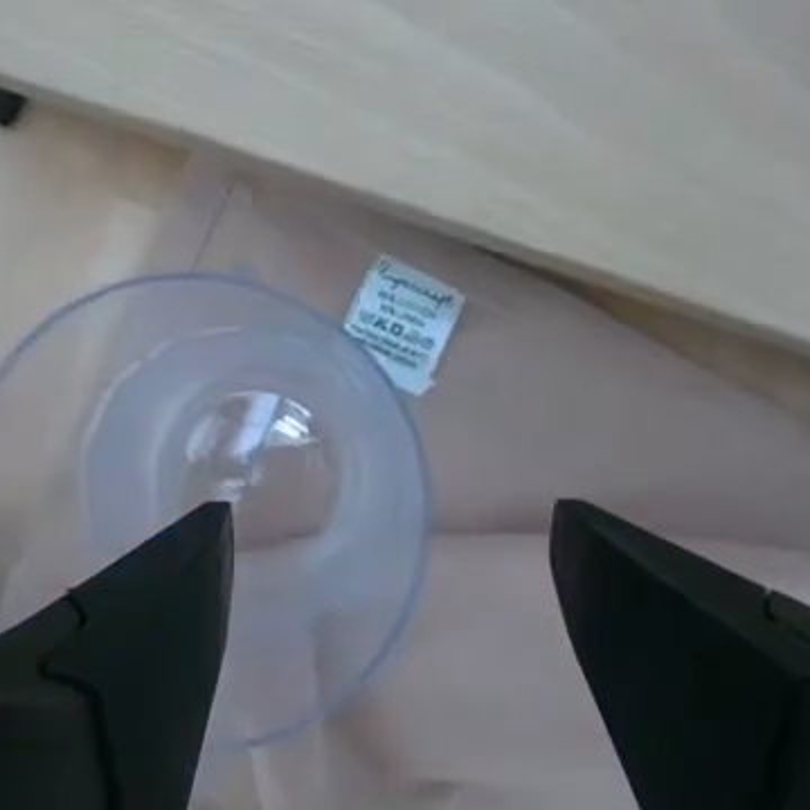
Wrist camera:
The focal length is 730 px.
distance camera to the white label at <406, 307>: 18.6 centimeters
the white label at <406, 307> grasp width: 2.6 centimeters
